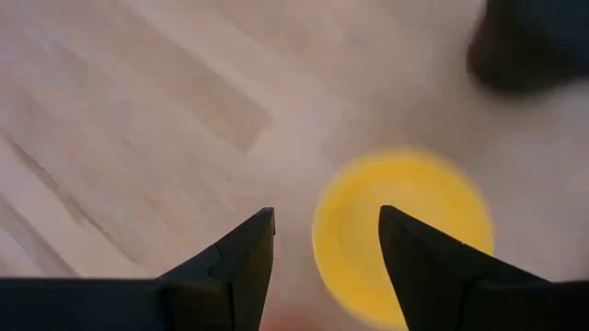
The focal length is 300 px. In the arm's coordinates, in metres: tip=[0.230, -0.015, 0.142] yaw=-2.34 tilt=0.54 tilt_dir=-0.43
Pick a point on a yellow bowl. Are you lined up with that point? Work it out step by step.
Yellow bowl: at (401, 178)
Where the gripper would land: (339, 216)
Error right in the picture ≈ 0.045 m
Error up in the picture ≈ 0.027 m
Picture right, in the arm's axes = (cos(yaw), sin(yaw)) = (cos(-2.34), sin(-2.34)) = (-0.696, -0.718)
Picture up, in the arm's axes = (-sin(yaw), cos(yaw)) = (0.718, -0.696)
Move = error right × picture right + error up × picture up = 0.045 × (-0.696, -0.718) + 0.027 × (0.718, -0.696) = (-0.012, -0.051) m
Goal = tip + move = (0.230, -0.015) + (-0.012, -0.051) = (0.218, -0.066) m
Distance to move = √((-0.012)² + (-0.051)²) = 0.052 m
Lined up (within 0.02 m)? 0.052 ≥ 0.02, so no
